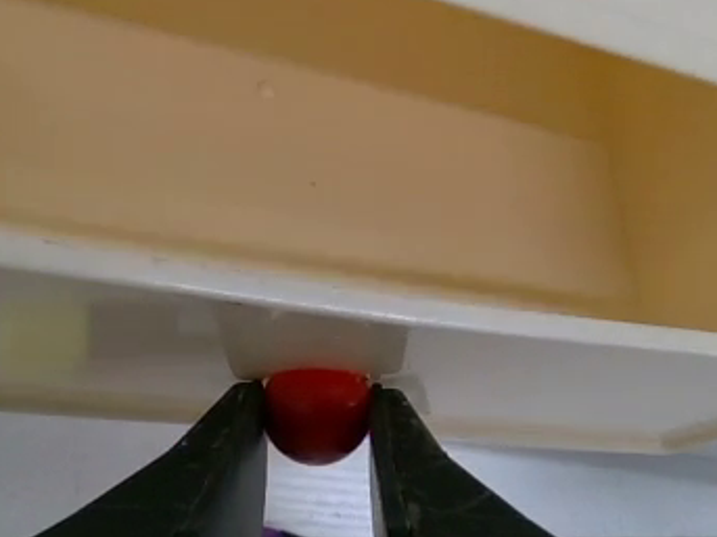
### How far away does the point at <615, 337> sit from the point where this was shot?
12.7 cm

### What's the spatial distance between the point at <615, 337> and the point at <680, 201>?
9.3 cm

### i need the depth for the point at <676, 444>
20.0 cm

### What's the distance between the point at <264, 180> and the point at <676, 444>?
11.9 cm

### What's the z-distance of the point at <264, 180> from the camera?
18.5 cm

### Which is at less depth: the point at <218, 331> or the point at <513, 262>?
the point at <218, 331>

